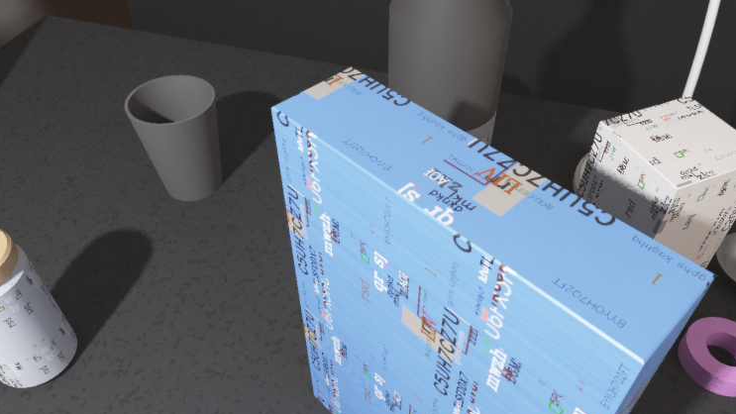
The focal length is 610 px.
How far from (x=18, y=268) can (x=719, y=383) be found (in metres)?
0.53

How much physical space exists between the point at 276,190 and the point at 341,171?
1.273 ft

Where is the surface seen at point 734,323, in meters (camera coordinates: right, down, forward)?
(0.303, 0.096, 0.493)

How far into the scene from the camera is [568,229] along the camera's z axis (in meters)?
0.22

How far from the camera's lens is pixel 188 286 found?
552 mm

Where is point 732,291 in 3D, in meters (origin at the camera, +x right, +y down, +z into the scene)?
(0.329, 0.077, 0.540)

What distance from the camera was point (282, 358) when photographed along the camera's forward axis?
19.57 inches

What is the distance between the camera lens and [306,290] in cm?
36.8

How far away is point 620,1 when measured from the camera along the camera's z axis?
32.86 inches

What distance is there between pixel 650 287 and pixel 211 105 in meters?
0.46

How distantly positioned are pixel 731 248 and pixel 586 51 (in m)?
0.43

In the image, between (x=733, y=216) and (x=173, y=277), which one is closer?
(x=733, y=216)

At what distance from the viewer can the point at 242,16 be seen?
1.05 m

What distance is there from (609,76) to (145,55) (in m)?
0.68

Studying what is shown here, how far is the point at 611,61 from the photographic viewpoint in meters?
0.90

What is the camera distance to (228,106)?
2.468ft

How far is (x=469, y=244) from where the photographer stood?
0.22m

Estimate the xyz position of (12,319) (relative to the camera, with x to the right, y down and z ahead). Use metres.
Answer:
(-0.249, 0.079, 0.426)

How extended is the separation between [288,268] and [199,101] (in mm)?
198
